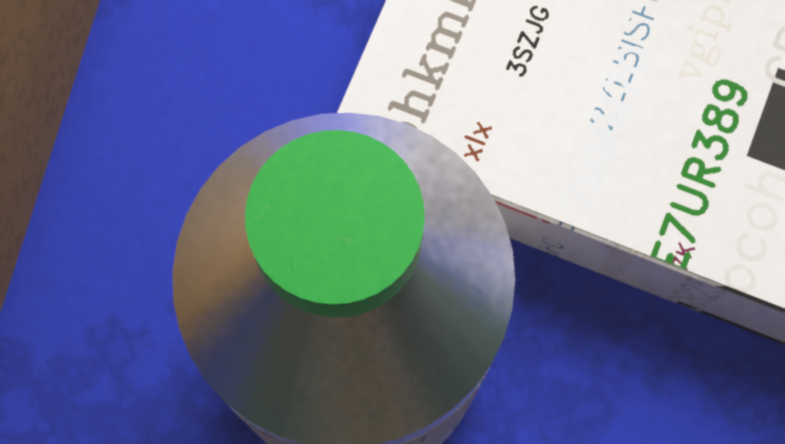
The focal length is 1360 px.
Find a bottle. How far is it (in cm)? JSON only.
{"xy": [344, 282], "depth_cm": 22.4}
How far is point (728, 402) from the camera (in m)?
0.380
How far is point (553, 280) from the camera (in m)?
0.388
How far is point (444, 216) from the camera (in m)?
0.256
